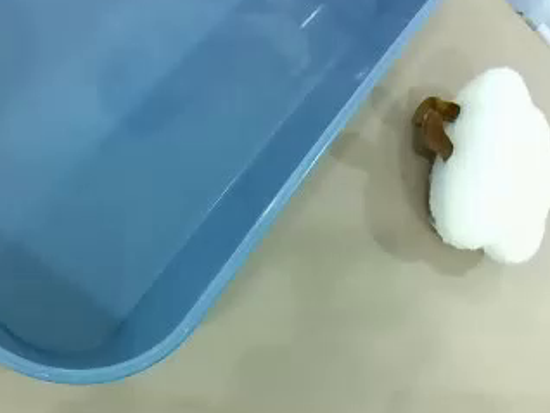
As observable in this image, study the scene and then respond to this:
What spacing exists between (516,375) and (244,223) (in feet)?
0.67

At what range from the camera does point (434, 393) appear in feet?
0.94

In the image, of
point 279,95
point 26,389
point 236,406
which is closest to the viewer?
point 26,389

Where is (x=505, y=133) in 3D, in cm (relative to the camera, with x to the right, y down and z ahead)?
(11.5, -3.8, 29.7)

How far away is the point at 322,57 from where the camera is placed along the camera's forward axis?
0.31 metres

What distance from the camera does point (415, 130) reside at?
0.32 metres

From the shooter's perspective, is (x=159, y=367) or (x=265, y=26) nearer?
(x=159, y=367)

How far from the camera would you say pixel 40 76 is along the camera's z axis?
25.4 cm

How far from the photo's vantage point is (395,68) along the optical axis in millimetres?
331

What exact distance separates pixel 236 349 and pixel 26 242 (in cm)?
9.8

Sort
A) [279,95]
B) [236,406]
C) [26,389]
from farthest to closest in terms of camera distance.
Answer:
[279,95], [236,406], [26,389]

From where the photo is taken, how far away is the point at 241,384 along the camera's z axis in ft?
0.83

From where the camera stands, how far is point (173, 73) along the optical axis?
10.92 inches

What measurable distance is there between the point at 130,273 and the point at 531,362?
8.65 inches

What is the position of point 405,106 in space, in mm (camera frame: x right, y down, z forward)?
(70, -54, 326)

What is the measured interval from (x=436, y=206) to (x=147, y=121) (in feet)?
0.47

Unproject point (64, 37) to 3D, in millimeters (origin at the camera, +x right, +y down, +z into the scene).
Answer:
(-92, -78, 263)

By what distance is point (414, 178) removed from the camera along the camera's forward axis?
31.6 centimetres

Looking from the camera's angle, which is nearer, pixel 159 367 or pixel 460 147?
pixel 159 367

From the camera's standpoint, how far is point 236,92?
0.937ft

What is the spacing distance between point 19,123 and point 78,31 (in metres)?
0.05

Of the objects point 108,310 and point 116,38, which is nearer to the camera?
point 108,310
